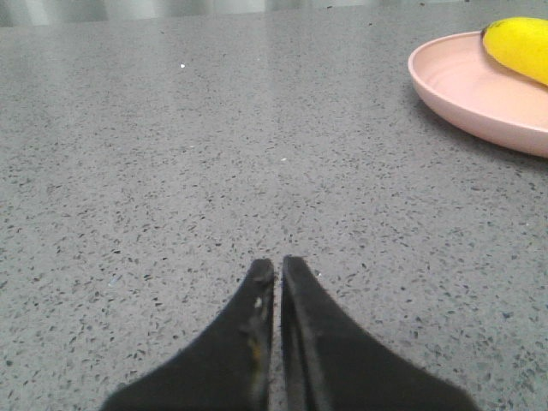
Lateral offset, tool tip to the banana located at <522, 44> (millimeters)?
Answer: Right by 192 millimeters
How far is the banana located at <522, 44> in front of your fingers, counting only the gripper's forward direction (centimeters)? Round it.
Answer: 24 centimeters
